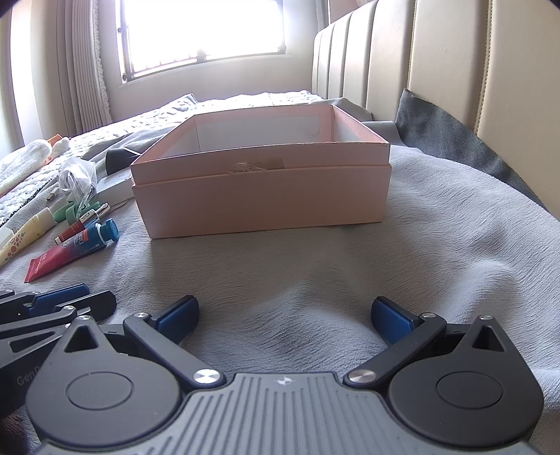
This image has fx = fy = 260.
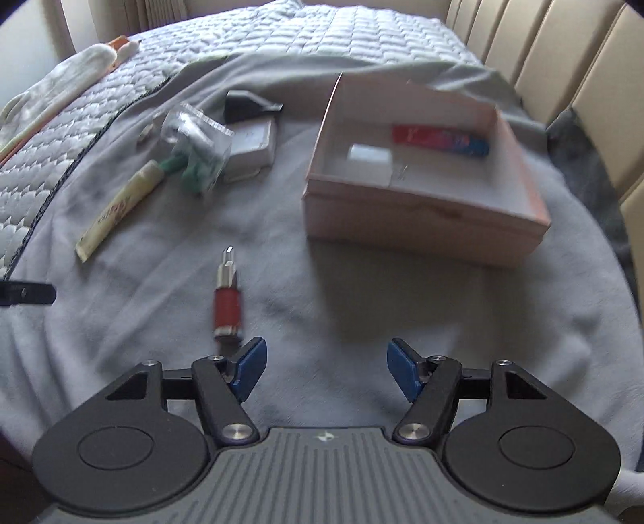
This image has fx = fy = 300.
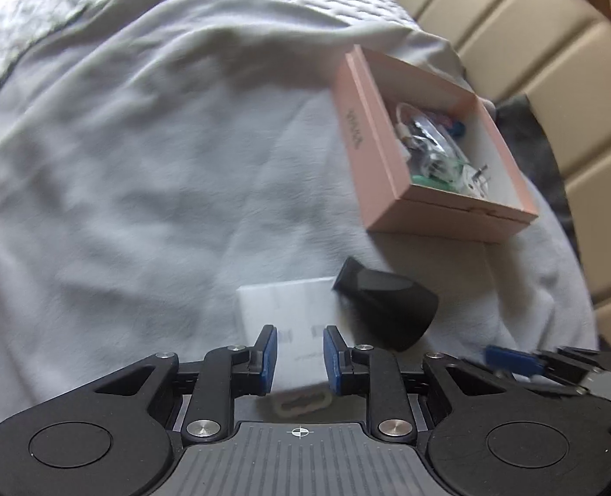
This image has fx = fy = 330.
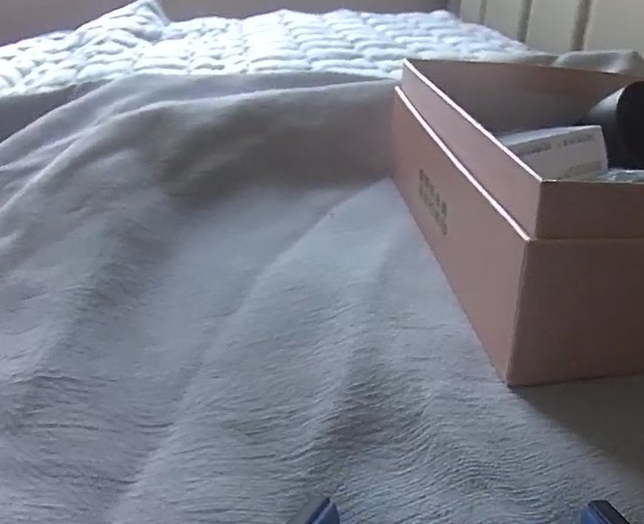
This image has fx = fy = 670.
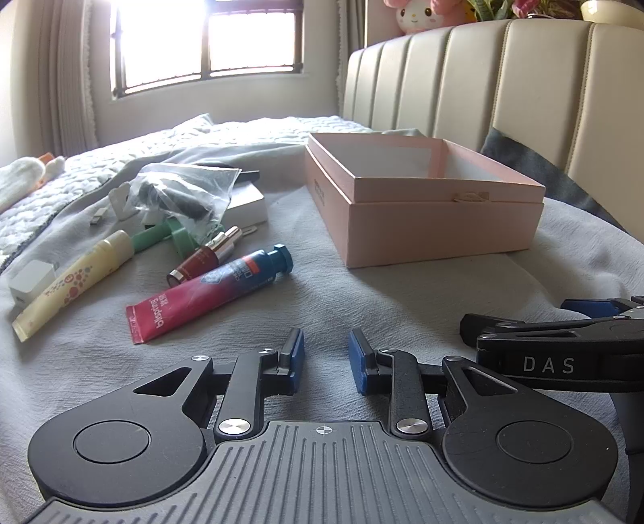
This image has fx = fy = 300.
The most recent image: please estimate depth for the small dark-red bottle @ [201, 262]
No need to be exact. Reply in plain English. It's about 207 millimetres away.
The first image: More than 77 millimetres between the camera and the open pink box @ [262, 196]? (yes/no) Yes.
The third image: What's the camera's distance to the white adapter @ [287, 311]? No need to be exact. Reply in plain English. Somewhere near 195 millimetres.
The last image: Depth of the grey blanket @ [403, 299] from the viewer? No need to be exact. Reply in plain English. Maybe 187 millimetres.
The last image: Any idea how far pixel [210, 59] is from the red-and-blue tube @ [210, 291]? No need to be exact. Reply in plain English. About 2193 millimetres apart.
